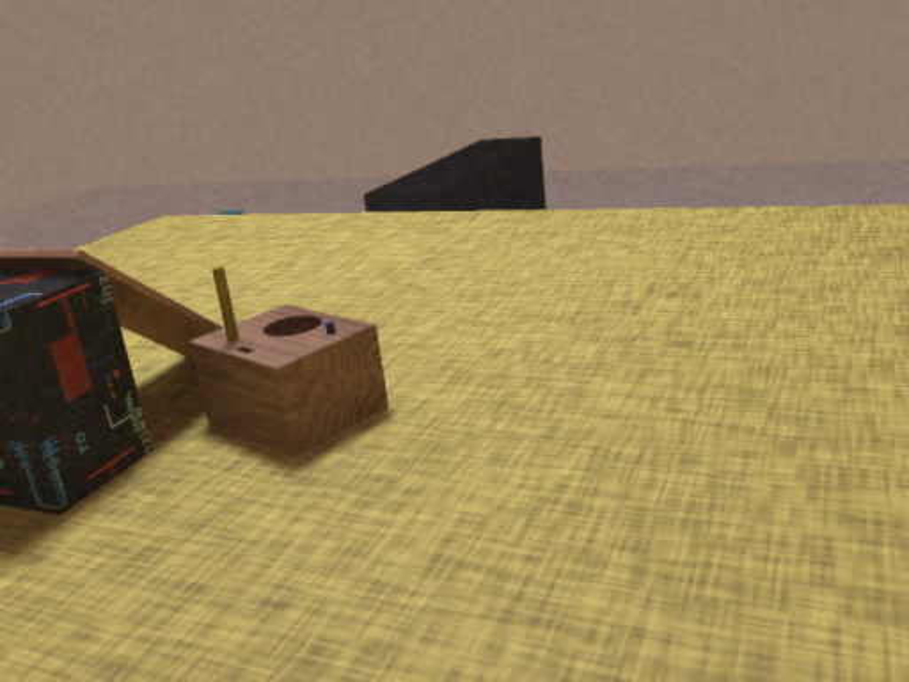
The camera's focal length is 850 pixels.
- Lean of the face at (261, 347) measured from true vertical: 90°
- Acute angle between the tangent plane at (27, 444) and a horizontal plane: 90°
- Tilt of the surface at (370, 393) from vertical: 0°
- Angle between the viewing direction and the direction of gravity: 69°
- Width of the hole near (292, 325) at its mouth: 35 mm
